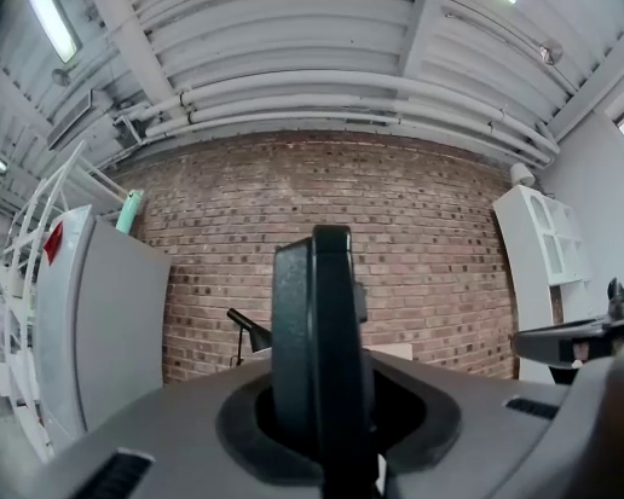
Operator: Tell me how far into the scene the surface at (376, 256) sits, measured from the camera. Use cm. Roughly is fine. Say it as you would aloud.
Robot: Ninety-four centimetres.
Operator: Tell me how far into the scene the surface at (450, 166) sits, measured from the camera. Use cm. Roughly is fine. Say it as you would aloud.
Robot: One hundred sixteen centimetres.
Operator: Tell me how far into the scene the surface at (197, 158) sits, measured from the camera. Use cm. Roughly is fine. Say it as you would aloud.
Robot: One hundred twenty-five centimetres.
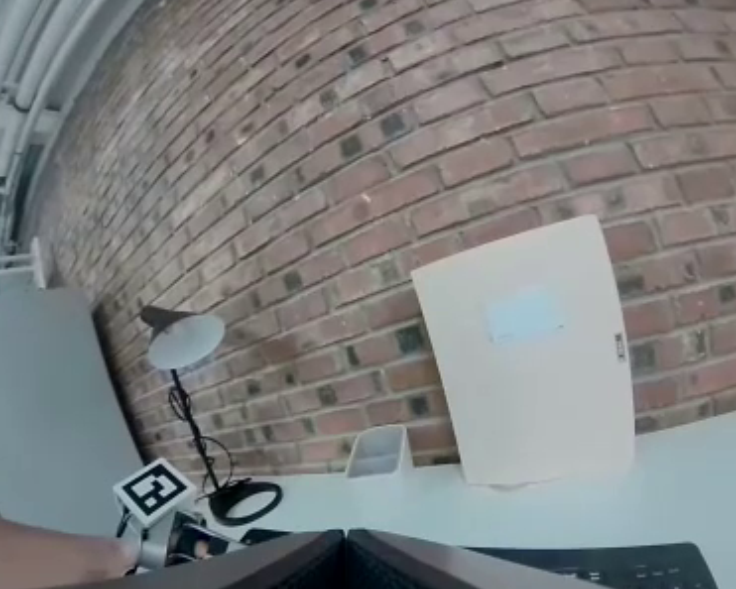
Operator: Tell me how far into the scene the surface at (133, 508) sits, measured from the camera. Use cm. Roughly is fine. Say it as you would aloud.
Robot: Eighteen centimetres.
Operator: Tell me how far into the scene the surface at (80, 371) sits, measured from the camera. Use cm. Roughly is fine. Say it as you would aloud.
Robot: Seventy centimetres.
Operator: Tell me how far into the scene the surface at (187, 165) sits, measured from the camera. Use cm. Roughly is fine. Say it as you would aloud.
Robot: Sixty-nine centimetres.
